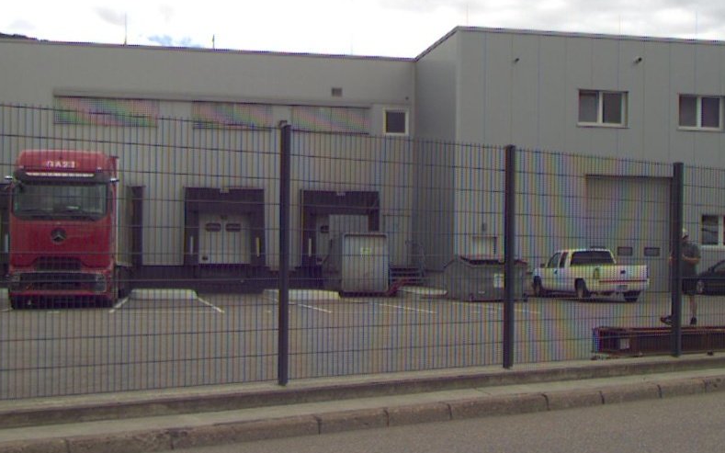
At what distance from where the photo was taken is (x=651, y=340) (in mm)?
10618

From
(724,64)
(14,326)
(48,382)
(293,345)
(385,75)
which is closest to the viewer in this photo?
(48,382)

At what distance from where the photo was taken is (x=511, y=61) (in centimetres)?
3564

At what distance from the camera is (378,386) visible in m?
7.88

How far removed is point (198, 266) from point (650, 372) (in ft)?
102

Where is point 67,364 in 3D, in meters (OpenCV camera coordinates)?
(-2.94, 1.32, 8.82)

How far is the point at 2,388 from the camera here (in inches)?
287

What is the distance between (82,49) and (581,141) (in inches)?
822

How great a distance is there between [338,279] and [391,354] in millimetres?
25392

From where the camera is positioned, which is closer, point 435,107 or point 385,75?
point 435,107

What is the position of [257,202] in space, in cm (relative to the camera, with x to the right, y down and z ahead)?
(-455, -100, 3868)

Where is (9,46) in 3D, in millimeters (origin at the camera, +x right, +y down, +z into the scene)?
(-14768, -7243, 37092)

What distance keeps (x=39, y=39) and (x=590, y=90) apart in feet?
74.5

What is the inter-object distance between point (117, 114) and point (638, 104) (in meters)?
21.4

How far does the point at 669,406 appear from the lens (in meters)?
8.26

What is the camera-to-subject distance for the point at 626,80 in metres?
36.8

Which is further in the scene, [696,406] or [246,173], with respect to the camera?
[246,173]

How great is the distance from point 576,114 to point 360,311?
21543 mm

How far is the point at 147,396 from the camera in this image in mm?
6672

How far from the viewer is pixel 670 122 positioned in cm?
3712

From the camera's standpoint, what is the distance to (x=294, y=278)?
3945 centimetres

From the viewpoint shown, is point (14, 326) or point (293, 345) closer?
point (293, 345)

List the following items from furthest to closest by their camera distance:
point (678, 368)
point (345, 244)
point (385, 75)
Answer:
point (385, 75)
point (345, 244)
point (678, 368)
